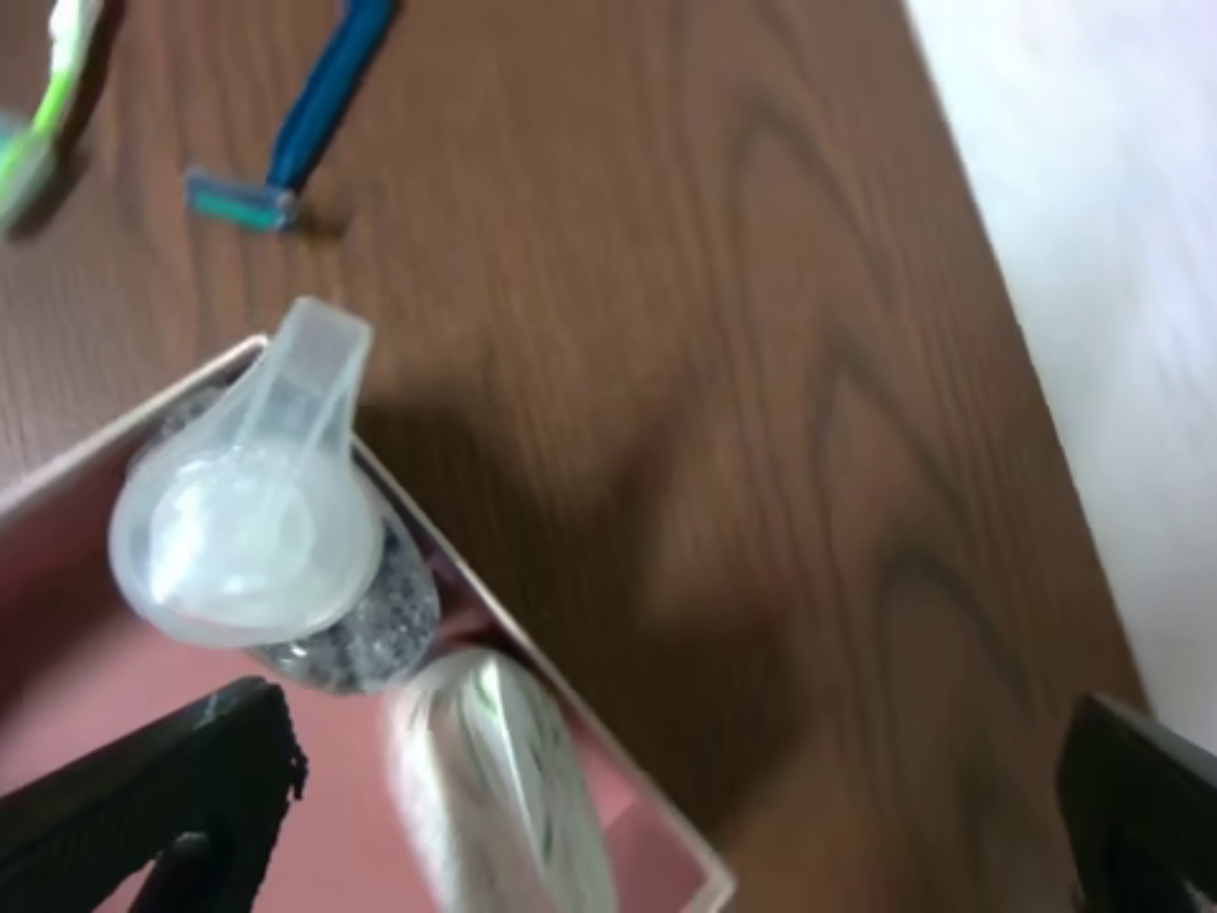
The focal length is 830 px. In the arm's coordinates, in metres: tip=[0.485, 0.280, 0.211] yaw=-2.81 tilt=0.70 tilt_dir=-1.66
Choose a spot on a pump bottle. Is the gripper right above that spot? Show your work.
Pump bottle: pixel (254, 523)
Where the gripper would land: (469, 665)
Error right in the image: about -0.057 m
Error up in the image: about 0.033 m
Image right, in the arm's axes = (cos(yaw), sin(yaw)) = (cos(-2.81), sin(-2.81)) = (-0.946, -0.326)
Image up, in the arm's axes = (-sin(yaw), cos(yaw)) = (0.326, -0.946)
Move = error right * image right + error up * image up = -0.057 * (-0.946, -0.326) + 0.033 * (0.326, -0.946) = (0.065, -0.013) m
Goal = tip + move = (0.485, 0.280) + (0.065, -0.013) = (0.550, 0.267) m
Distance to move = sqrt(0.065^2 + (-0.013)^2) = 0.066 m
Lined up (within 0.02 m)? 0.066 >= 0.02, so no
